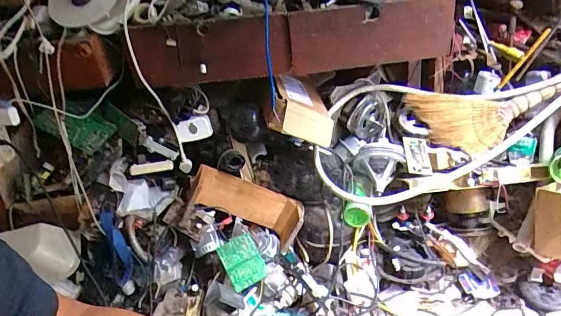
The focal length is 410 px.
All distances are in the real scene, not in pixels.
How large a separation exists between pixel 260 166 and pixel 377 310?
48.6cm

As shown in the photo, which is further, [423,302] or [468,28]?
[468,28]

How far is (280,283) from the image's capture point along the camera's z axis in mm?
1039

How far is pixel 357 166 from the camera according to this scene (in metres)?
1.136

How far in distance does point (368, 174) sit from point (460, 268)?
34.1 cm

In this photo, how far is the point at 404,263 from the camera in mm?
1058

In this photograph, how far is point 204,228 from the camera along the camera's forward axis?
104.9 centimetres

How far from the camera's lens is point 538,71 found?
1.152 m

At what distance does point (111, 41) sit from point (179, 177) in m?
0.392

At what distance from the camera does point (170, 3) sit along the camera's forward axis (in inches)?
38.38

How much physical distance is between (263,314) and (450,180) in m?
0.581

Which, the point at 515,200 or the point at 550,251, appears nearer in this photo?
the point at 550,251

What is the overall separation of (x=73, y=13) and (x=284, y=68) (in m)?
0.516

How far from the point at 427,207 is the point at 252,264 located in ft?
1.605

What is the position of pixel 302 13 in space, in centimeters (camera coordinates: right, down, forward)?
(5.0, -33.4, 94.6)

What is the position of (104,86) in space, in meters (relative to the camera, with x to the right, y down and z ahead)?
(-0.434, -0.178, 1.011)

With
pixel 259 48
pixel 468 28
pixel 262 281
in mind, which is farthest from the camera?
pixel 468 28

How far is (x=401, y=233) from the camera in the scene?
3.746ft

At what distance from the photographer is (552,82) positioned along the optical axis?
107.5cm

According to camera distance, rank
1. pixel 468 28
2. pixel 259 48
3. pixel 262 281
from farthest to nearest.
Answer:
pixel 468 28 > pixel 262 281 > pixel 259 48

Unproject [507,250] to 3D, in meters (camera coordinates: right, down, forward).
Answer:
(0.599, 0.243, 1.077)

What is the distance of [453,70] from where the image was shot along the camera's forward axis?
116.7 cm

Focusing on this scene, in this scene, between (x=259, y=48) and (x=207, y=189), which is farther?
(x=207, y=189)
